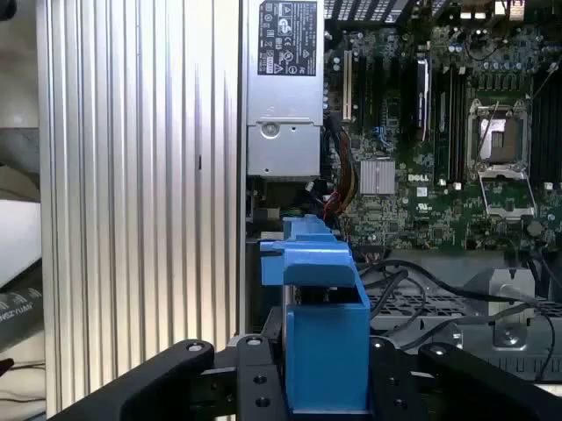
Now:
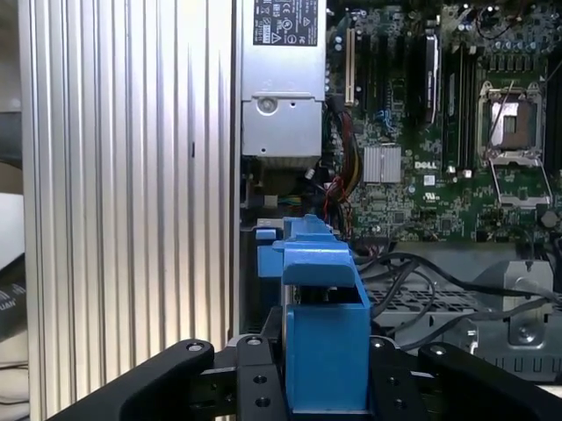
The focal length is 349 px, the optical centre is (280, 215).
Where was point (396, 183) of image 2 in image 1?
[391, 195]
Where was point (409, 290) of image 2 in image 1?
[403, 295]
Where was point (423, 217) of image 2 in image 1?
[416, 227]
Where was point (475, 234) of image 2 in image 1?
[465, 242]
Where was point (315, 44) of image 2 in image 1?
[314, 74]
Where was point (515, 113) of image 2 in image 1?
[502, 129]
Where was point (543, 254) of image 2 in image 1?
[530, 261]
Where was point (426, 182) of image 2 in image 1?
[419, 194]
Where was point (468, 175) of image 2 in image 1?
[458, 188]
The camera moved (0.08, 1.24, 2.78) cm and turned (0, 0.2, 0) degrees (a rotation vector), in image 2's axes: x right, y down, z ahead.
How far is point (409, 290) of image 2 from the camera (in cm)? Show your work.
Same point in image 1: (403, 295)
Lens distortion: small
Without the rotation = (403, 295) rotated by (0, -0.2, 0) degrees = (402, 295)
Shift in x = 402 - 409 = -7 px, too small to triangulate
Depth by eye ≈ 41.4 cm
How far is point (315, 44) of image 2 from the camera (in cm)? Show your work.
Same point in image 1: (314, 74)
Lens distortion: small
Without the rotation = (314, 74) rotated by (0, -0.2, 0) degrees = (313, 74)
Shift in y = 74 - 44 = 30 px
Pixels from centre = 74 - 215 = -141 px
Depth = (focal length × move down - pixels from centre × move ahead) / shift = (349 × 1.24 - (-141) × 2.78) / 30 = (432.76 - (-391.98)) / 30 = 824.74 / 30 = 27.5 cm
